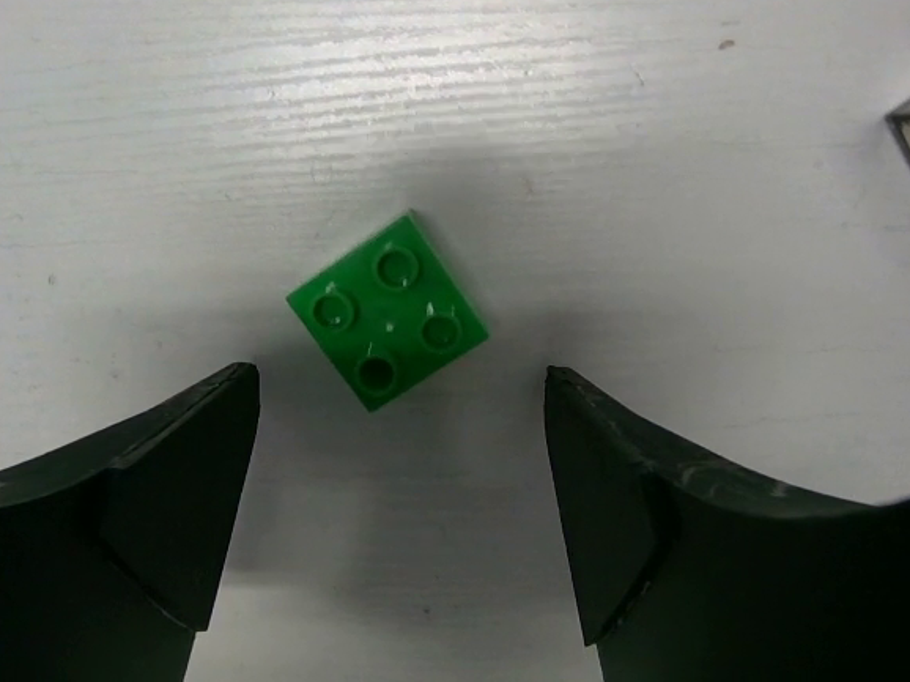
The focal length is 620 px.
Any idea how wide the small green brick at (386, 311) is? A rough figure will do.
I'd put it at 3 centimetres.
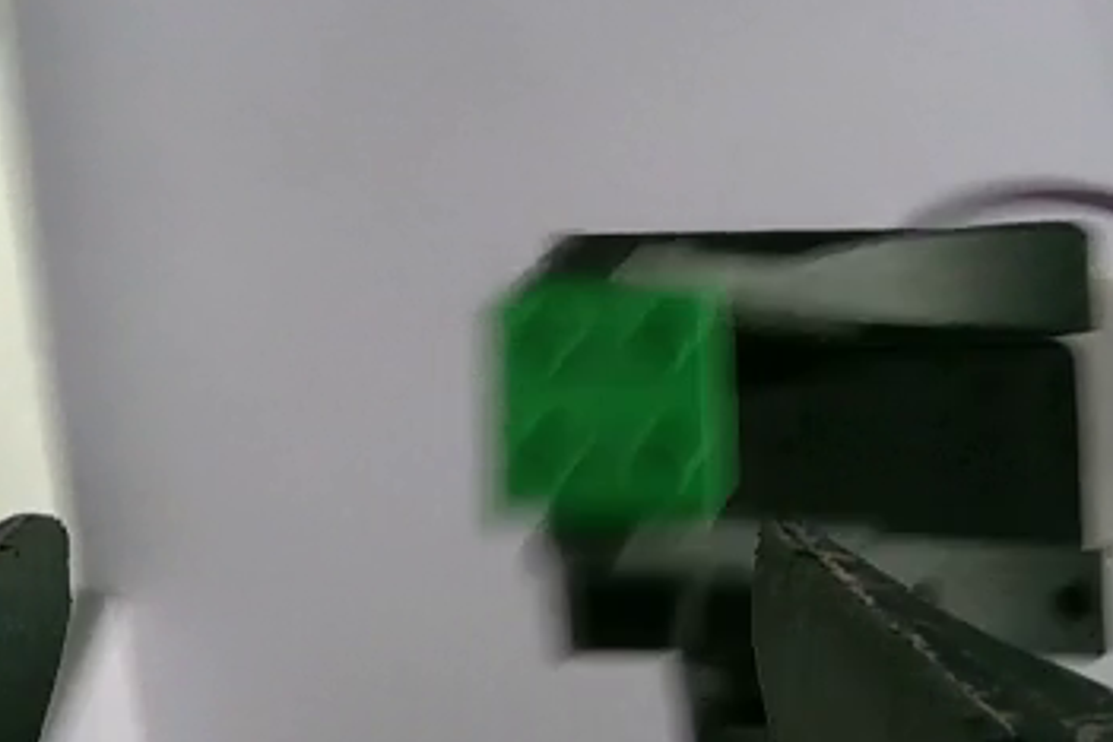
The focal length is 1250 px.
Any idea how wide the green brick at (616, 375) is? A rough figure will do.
I'd put it at 3 centimetres.
